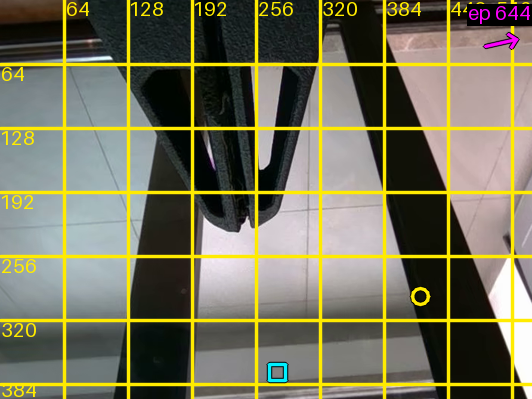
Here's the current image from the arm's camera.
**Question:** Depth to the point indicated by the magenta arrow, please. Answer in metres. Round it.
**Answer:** 1.3 m or so.

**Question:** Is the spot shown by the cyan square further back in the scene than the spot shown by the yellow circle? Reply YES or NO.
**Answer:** YES

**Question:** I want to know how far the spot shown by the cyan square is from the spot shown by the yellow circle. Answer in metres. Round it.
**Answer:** Around 1.9 m, point to point.

